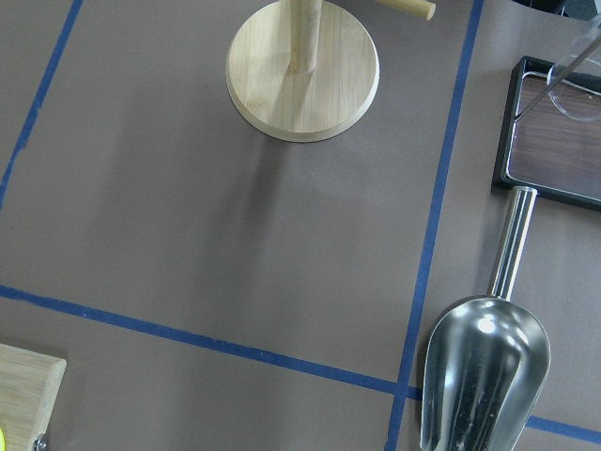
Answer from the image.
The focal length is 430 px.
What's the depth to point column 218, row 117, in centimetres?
About 42.1 centimeters
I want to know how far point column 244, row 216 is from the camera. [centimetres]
About 40.3 centimeters
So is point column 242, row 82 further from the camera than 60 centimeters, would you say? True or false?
False
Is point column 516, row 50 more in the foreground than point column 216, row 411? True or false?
False
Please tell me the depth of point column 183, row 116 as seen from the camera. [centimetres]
About 42.1 centimeters
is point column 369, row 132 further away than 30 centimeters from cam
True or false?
True
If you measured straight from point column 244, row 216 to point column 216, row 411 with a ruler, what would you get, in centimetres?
About 17.1 centimeters
